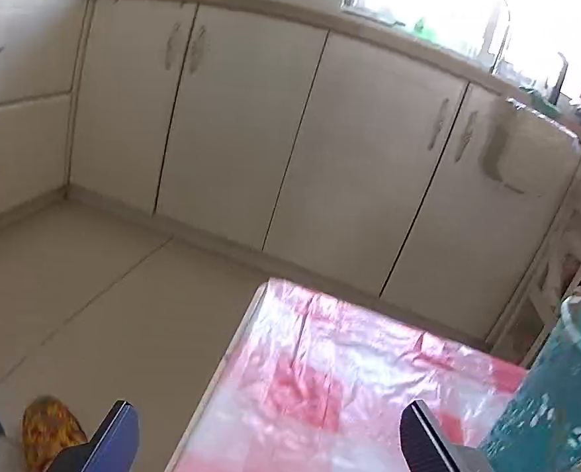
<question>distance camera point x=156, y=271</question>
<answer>about 1098 millimeters</answer>
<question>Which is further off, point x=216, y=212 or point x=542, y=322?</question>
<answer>point x=216, y=212</answer>
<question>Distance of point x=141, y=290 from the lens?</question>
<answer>about 1007 millimeters</answer>
